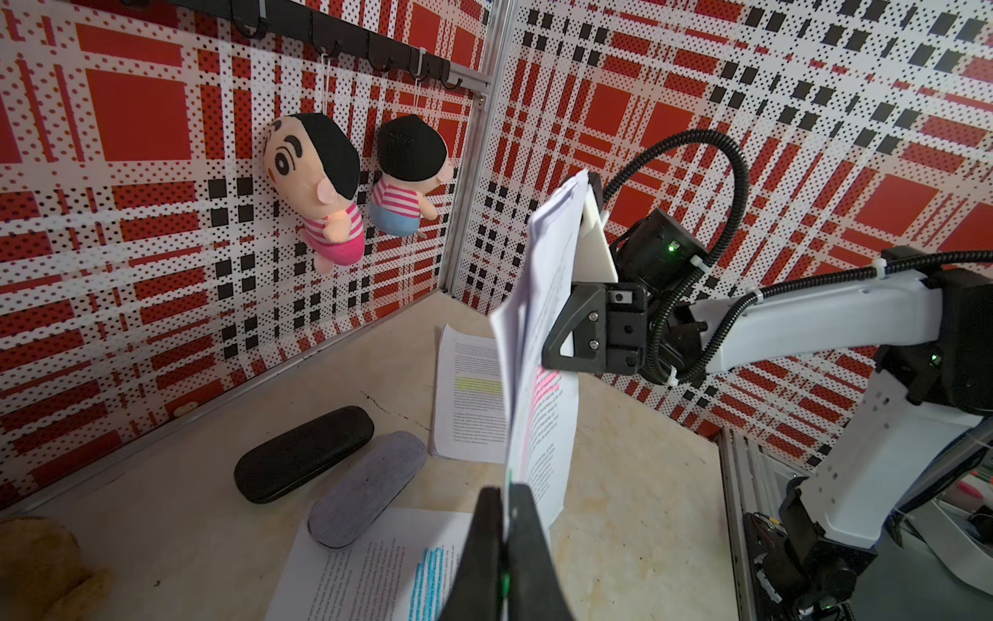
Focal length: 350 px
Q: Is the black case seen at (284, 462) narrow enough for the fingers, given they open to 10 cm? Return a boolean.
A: true
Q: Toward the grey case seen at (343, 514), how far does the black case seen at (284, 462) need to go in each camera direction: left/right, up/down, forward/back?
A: 8.3 cm right, 4.2 cm down, 2.8 cm back
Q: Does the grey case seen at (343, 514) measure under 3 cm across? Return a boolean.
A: false
